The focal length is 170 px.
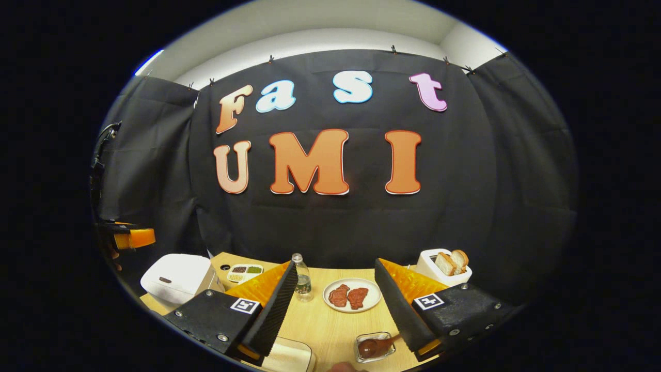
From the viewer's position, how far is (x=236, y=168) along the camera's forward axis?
78.6cm

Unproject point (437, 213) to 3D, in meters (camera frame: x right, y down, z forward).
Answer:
(0.512, 0.131, 0.675)

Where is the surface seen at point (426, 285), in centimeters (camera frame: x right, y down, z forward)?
(6.6, 7.6, 8.2)

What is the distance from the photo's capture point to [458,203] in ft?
2.125

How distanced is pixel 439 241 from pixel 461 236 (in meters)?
0.139

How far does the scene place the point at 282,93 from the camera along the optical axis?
2.268 feet

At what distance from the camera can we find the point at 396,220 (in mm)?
706

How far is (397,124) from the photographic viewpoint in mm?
641

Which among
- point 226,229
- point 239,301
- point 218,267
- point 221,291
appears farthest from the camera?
point 226,229

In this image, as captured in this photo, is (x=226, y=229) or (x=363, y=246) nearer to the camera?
(x=363, y=246)

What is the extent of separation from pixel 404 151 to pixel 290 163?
51.0cm

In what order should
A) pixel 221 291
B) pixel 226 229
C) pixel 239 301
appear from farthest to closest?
pixel 226 229 > pixel 221 291 > pixel 239 301

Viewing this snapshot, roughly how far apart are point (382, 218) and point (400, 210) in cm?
9.3

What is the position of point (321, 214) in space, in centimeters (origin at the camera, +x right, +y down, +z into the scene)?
(-4.3, 13.0, 75.0)

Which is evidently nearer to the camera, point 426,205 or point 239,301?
point 239,301

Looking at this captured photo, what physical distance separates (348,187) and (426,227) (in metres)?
0.447

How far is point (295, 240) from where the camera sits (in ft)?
2.613

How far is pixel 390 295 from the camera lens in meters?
0.093

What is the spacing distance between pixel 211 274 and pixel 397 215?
0.779m

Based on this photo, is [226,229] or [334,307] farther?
[226,229]

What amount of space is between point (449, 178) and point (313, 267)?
34.27 inches

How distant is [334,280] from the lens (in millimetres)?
573

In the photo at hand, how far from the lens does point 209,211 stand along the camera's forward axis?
926 mm
